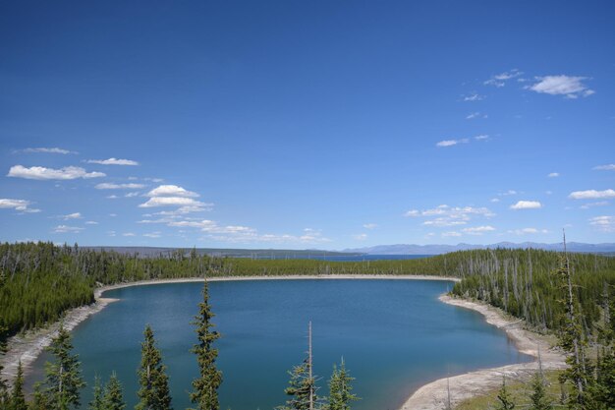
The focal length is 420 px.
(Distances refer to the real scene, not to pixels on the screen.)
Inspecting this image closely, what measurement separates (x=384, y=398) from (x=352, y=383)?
7516 millimetres

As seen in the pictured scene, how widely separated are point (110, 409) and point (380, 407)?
107ft

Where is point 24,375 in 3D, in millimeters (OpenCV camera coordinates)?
(-45551, 27315, 67750)

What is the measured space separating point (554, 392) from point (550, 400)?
25.1 ft

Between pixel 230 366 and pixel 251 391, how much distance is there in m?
15.6

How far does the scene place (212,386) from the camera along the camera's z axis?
3403 centimetres

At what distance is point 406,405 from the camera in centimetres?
5456

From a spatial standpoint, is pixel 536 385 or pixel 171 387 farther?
pixel 171 387

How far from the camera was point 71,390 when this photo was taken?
42.9 meters

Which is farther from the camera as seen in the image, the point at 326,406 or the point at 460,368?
the point at 460,368

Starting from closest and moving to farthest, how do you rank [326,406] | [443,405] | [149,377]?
[326,406] → [149,377] → [443,405]

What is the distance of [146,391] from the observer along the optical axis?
125 ft

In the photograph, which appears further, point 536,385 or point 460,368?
point 460,368

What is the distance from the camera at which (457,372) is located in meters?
71.1

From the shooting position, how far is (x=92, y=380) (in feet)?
215

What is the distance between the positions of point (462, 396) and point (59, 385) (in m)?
48.7

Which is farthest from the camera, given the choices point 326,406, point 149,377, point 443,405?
point 443,405

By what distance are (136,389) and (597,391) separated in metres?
56.3

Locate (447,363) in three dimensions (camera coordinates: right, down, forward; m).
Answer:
(25.86, 29.22, 77.88)

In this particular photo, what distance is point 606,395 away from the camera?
108ft

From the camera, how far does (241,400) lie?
187 ft

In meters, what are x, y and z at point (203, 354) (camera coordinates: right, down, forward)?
(-8.48, 12.22, 34.50)

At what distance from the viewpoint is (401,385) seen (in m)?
63.6
